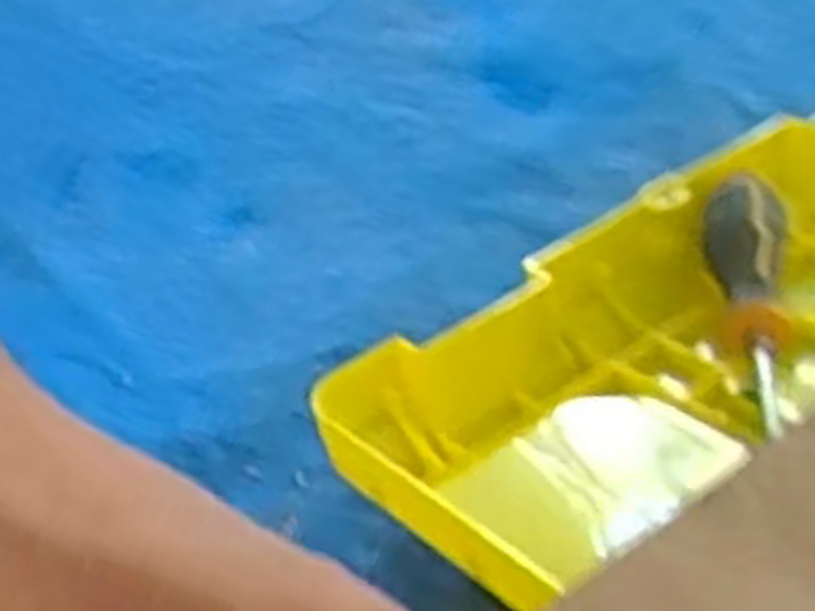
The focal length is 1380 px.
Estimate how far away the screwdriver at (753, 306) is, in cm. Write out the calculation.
Edge pixels: (767, 184), (767, 437)
True span across the view ≈ 10.3 cm
Apparent span = 437 - 184 = 253 px
Depth = focal length × true span / apparent span = 1380 × 10.3 / 253 = 56.2 cm
